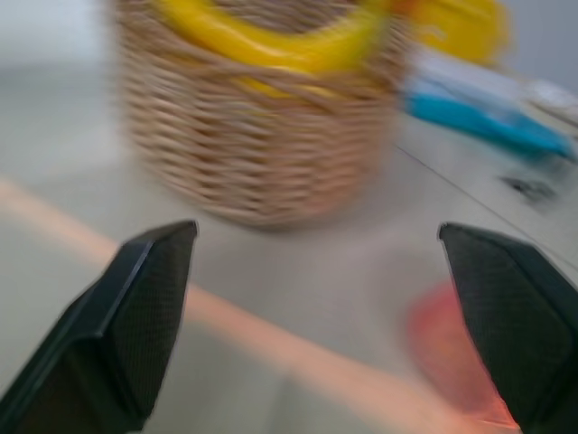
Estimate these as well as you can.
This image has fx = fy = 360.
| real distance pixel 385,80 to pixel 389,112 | 2.0cm |
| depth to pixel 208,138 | 16.8cm |
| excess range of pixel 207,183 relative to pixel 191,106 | 2.5cm |
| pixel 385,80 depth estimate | 16.6cm |
